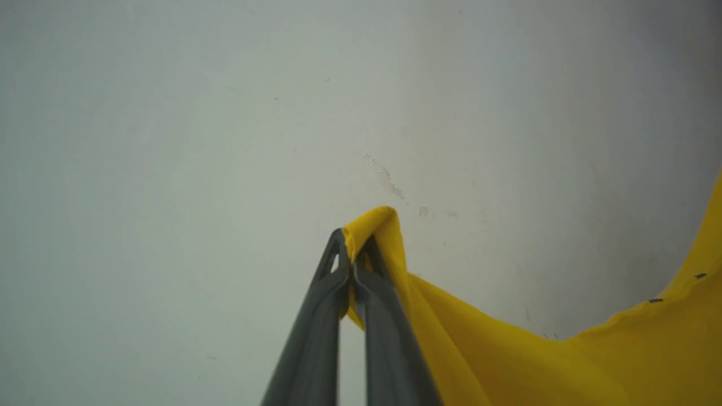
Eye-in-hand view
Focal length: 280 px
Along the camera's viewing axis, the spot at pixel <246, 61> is 371 mm out.
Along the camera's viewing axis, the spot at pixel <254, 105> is 367 mm out.
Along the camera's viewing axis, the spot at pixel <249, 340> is 363 mm out.
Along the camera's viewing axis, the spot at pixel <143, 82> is 362 mm out.
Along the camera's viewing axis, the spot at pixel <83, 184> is 334 mm out.
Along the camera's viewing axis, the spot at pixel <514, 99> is 490 mm out.
